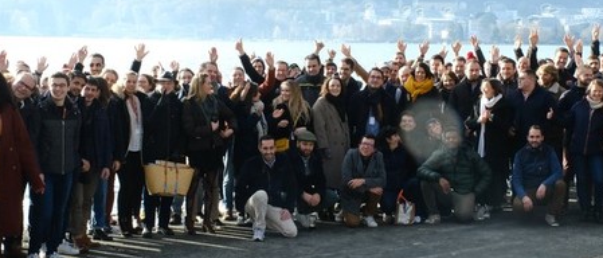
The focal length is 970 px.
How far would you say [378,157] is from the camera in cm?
1182

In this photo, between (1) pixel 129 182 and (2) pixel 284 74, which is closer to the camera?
(1) pixel 129 182

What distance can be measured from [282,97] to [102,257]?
129 inches

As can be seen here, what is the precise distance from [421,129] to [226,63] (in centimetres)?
5708

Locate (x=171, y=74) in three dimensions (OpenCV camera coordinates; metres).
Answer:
(-1.57, -0.66, 11.60)

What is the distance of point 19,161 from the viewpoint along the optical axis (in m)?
8.55

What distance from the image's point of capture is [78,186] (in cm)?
986

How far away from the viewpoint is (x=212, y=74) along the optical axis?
12063mm

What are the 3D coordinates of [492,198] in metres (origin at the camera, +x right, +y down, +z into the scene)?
(2.51, 0.91, 12.81)

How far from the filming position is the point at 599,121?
39.1ft

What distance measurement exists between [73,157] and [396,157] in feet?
14.4

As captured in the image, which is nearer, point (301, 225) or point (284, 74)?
point (301, 225)

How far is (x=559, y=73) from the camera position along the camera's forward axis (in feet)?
45.8

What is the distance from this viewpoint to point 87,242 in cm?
989

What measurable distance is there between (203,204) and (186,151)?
1203 millimetres

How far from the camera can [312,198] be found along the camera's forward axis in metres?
11.4

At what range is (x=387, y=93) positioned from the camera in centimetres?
1272

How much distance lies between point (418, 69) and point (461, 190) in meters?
1.91

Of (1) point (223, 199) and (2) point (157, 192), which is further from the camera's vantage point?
(1) point (223, 199)

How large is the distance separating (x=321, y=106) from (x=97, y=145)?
3.35 metres

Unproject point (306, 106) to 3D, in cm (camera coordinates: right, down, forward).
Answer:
(6, -28, 1200)
